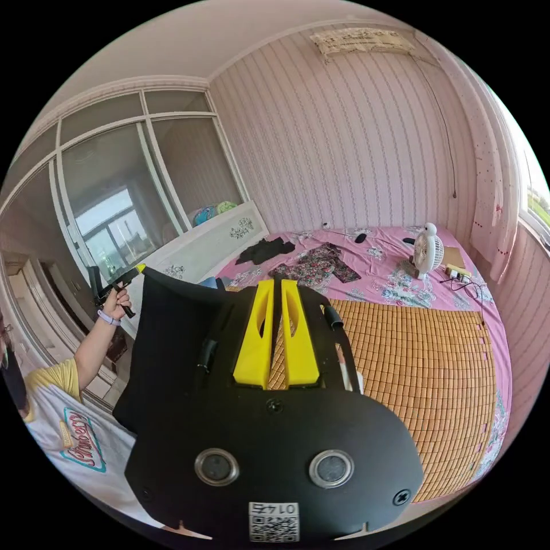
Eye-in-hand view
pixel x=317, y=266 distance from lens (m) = 1.17
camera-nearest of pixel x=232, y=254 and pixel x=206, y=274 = pixel x=206, y=274
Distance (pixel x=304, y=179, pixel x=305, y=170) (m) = 0.09
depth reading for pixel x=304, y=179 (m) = 1.49
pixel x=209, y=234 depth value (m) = 1.39
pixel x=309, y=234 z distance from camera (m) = 1.73
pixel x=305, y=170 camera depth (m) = 1.43
